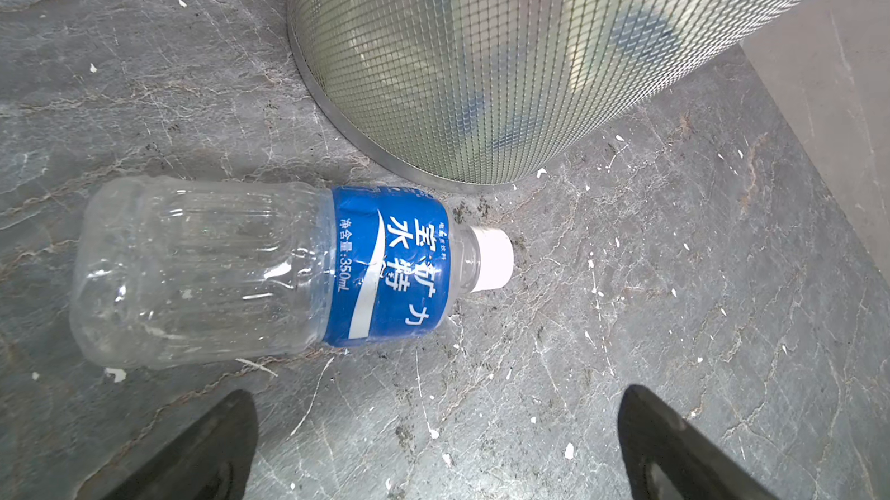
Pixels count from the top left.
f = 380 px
Q1. How far left/right, up/down and in/out from the fingertips is the blue-labelled bottle at [222, 270]?
A1. 7.4 centimetres left, 0.9 centimetres up and 4.6 centimetres forward to get there.

Q2. how far ahead of the gripper tips is the white cap at [494, 244] along its axis
A2. 9.6 centimetres.

Q3. do i go right to grab the blue label at [393, 258]?
A3. No.

Q4. camera to the blue label at [393, 258] distance pls
A4. Close to 14.4 centimetres.

Q5. Does the white cap at [494, 244] appear on the right-hand side relative to the gripper?
A5. Yes.

